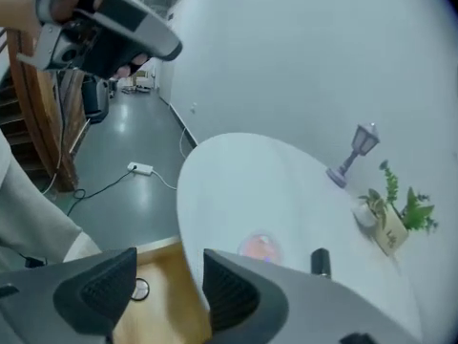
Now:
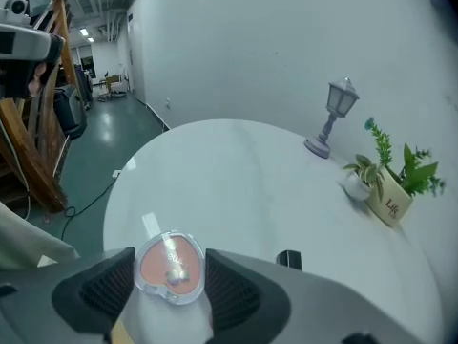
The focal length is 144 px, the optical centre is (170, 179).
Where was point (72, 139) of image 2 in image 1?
[91, 123]
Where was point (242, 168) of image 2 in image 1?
[281, 182]
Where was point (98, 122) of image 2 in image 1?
[118, 112]
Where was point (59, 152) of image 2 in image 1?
[78, 133]
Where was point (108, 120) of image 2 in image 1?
[127, 112]
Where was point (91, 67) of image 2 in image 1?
hidden
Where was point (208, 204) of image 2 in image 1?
[260, 205]
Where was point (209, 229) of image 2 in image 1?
[263, 225]
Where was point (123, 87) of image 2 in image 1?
[148, 83]
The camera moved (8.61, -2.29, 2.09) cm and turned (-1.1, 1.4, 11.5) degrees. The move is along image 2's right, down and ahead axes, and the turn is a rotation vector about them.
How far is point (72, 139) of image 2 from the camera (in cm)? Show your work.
In image 1: (91, 123)
Lens distortion: too large to triangulate
Estimated depth: about 181.8 cm
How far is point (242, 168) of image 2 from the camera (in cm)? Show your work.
In image 1: (281, 182)
Lens distortion: too large to triangulate
Estimated depth: about 22.5 cm
